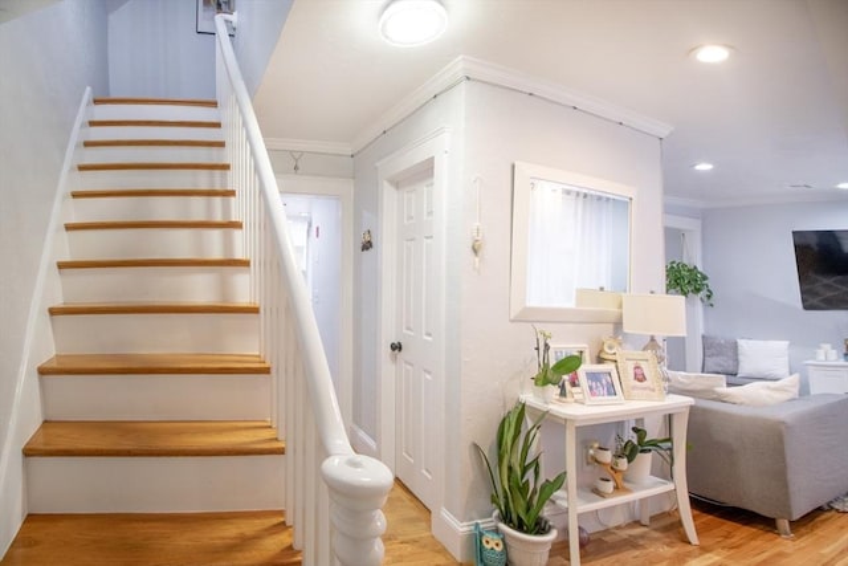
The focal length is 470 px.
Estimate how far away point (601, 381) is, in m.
2.432
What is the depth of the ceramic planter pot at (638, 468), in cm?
257.0
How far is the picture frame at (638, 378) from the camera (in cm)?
254.7
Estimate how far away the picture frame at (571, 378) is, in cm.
242.4
